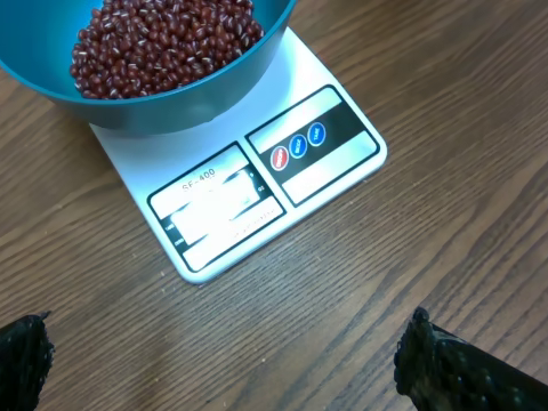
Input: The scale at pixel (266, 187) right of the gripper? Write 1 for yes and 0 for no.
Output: 1
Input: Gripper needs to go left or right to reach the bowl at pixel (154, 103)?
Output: Left for the bowl at pixel (154, 103).
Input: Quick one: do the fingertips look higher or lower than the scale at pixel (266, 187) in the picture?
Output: In the picture, the fingertips appear lower than the scale at pixel (266, 187).
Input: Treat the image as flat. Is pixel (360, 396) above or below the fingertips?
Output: Pixel (360, 396) appears below the fingertips in the image.
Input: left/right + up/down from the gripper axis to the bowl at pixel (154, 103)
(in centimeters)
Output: To center the bowl at pixel (154, 103) on the tool axis, the gripper moves 3.2 centimeters to the left and 4.2 centimeters up.
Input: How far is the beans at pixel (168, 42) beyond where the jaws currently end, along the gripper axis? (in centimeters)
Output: Looks like 17.2 centimeters.
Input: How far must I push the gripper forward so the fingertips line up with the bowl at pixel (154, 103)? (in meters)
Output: 0.090 meters.
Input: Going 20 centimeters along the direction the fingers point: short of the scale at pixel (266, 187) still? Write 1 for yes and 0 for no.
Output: 0
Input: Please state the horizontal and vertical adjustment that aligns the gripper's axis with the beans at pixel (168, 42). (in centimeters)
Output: It's 3.7 centimeters to the left and 6.3 centimeters up.
